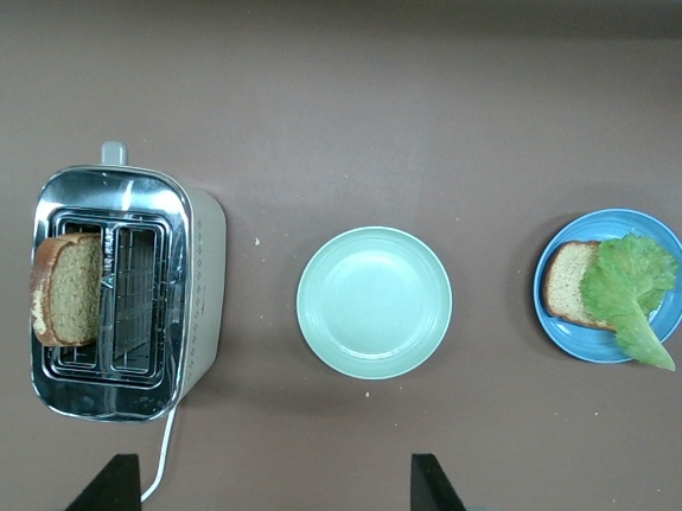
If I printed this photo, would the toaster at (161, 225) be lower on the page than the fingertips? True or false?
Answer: False
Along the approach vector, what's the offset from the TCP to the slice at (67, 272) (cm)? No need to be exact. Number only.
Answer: 25
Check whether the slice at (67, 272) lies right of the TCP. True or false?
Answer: False
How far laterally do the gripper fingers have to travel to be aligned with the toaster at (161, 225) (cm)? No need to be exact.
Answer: left by 12
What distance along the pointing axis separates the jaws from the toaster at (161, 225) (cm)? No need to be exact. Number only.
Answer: 27
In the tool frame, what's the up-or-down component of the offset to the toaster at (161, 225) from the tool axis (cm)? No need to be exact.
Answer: up by 10
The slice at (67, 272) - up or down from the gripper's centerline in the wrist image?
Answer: up
